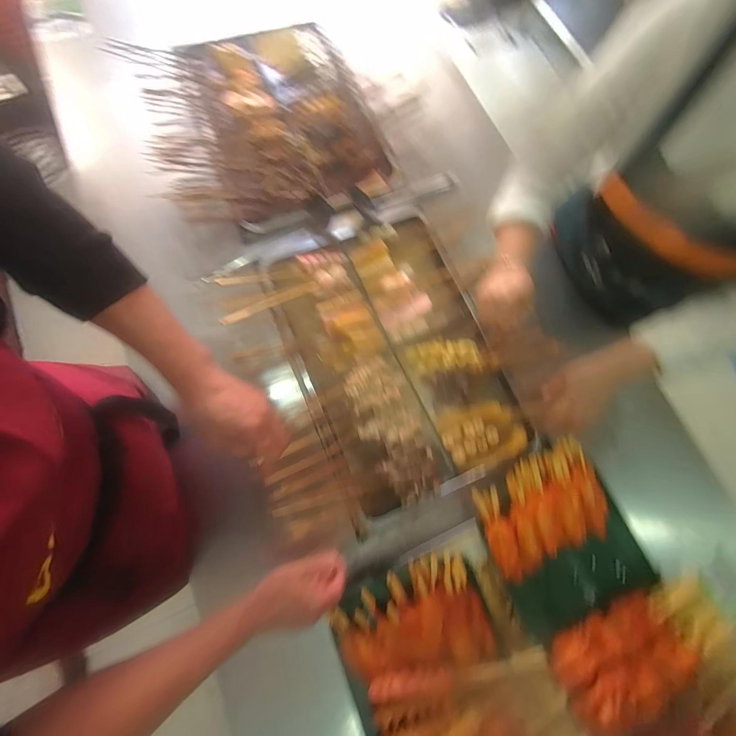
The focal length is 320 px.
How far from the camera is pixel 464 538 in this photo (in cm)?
59.2

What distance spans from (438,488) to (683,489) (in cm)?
49.2

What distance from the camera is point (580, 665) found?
1.708ft

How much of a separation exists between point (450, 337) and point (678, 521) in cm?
56.2

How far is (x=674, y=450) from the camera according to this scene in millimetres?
672

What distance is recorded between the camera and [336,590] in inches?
18.93

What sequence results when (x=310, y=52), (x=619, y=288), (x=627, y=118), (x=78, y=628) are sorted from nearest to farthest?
(x=78, y=628) → (x=627, y=118) → (x=619, y=288) → (x=310, y=52)

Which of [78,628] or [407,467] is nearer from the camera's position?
[78,628]

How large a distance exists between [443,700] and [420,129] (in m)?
1.16

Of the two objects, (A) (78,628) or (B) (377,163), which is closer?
(A) (78,628)

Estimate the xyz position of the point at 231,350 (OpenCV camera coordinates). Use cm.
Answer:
(-26.2, -3.4, 61.7)

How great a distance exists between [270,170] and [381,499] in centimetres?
75.6

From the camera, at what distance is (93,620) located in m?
0.40

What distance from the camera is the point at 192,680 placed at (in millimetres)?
355

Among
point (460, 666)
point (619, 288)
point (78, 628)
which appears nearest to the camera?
point (78, 628)

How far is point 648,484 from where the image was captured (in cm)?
67.0

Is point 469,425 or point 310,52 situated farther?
point 310,52

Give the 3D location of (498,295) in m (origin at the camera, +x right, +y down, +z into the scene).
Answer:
(0.213, -0.118, 0.524)

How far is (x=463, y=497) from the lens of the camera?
62.9 centimetres

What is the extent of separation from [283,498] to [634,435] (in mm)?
764

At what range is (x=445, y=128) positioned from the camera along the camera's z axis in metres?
0.81

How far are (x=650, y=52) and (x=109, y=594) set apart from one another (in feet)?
3.16

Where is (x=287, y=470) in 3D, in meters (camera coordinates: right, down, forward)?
(-0.137, 0.175, 0.548)
